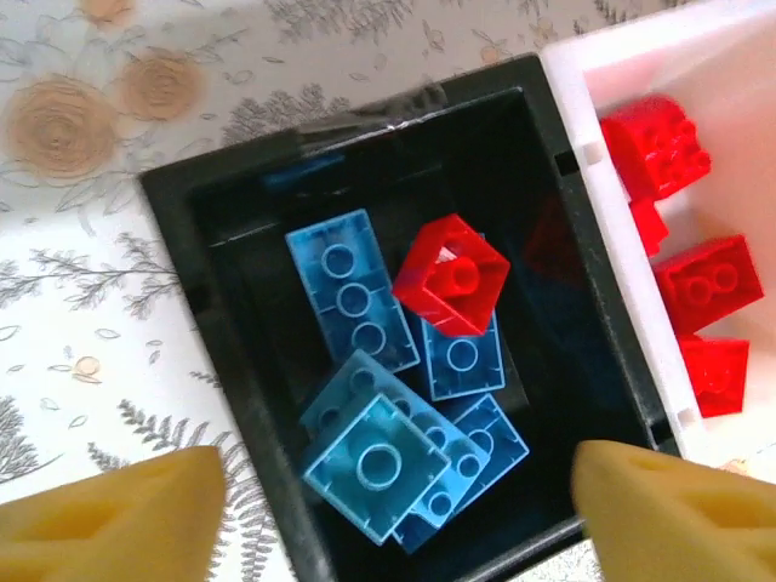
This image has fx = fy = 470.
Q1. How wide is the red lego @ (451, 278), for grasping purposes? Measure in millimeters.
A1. 36mm

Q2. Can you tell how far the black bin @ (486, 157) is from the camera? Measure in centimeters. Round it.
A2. 17cm

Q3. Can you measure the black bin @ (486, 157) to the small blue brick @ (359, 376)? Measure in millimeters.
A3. 92mm

